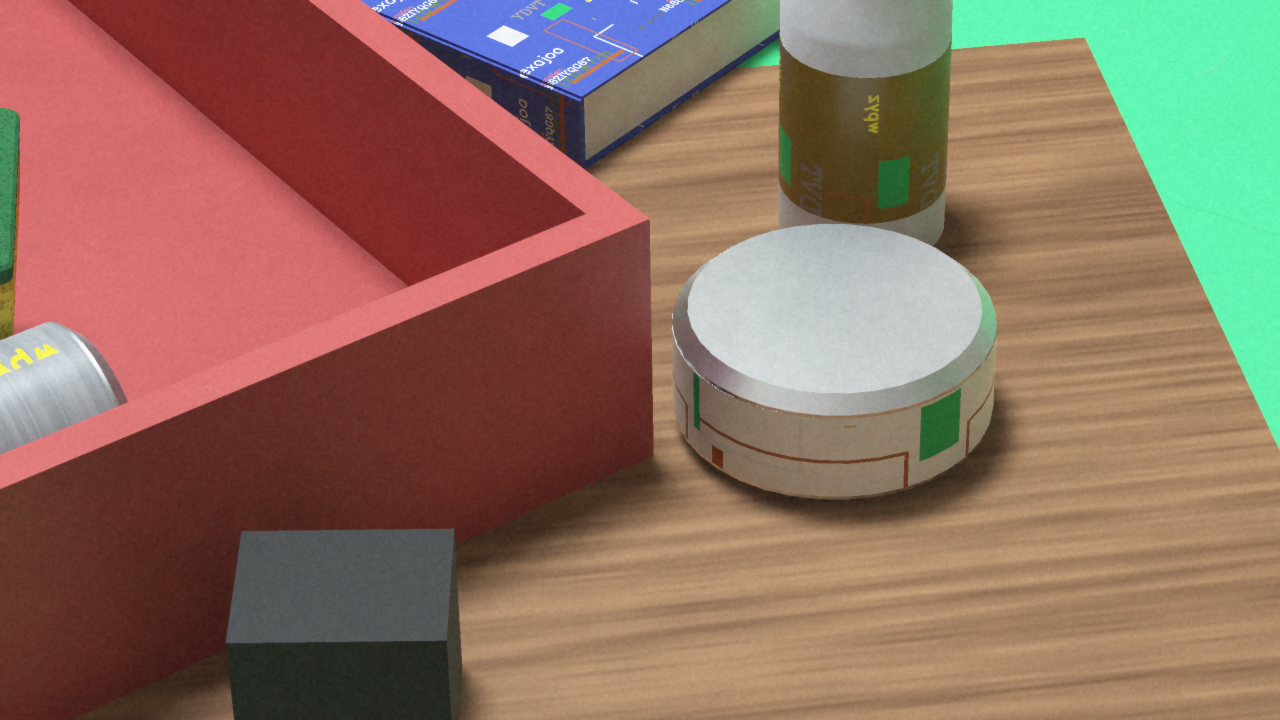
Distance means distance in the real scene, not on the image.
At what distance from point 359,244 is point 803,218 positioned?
0.415 ft

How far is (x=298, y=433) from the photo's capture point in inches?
34.58

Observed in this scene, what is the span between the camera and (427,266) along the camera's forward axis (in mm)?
1005

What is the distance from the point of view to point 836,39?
0.987m

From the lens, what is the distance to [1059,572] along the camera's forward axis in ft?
3.012

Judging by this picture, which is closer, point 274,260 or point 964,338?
point 964,338

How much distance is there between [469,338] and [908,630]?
0.427ft

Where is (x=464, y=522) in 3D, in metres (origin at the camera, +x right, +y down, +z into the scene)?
(-0.045, 0.041, 0.929)

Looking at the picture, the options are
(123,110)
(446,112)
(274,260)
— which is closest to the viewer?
(446,112)

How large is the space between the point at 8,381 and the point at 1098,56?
38.3cm

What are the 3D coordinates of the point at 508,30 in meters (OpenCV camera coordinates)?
(-0.039, -0.098, 1.087)

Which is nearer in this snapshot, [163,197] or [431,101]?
[431,101]

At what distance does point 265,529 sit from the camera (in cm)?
88.7

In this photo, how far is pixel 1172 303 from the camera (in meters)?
1.012

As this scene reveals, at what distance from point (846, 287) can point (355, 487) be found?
0.147 m

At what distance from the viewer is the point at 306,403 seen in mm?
875

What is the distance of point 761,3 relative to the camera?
1119mm
